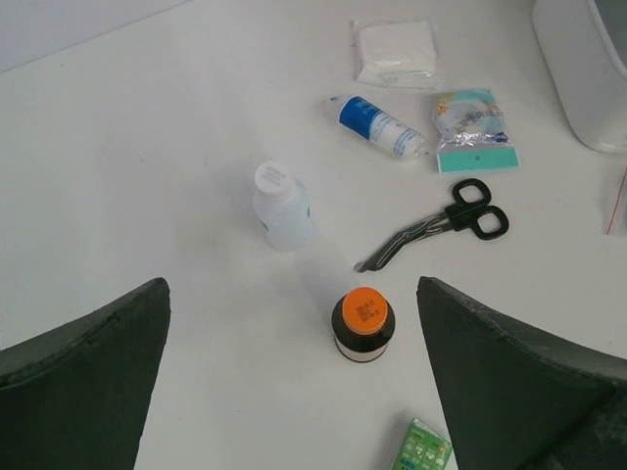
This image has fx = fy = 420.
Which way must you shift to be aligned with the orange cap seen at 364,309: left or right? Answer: right
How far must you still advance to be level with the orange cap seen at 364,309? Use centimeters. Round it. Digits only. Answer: 5
